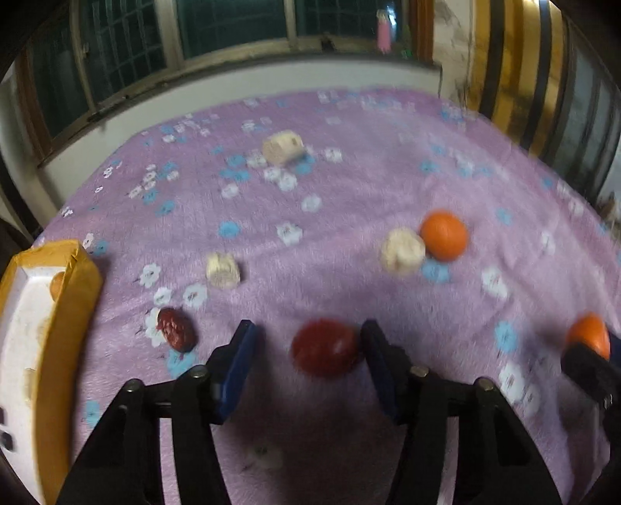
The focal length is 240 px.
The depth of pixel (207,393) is 7 cm.
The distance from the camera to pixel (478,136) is 28 cm.
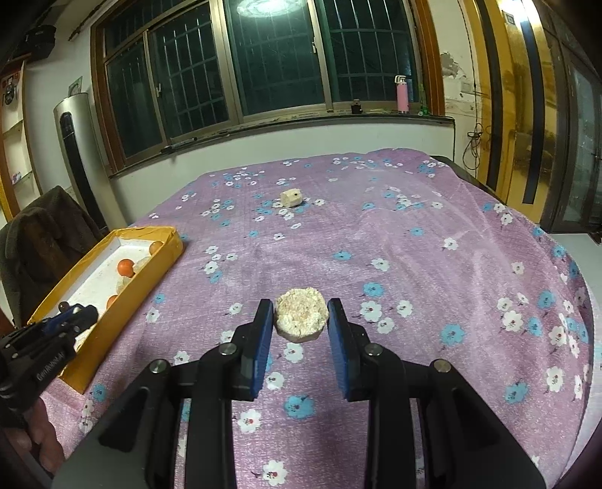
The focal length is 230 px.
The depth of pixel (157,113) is 129 cm.
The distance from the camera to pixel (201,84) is 128 cm.
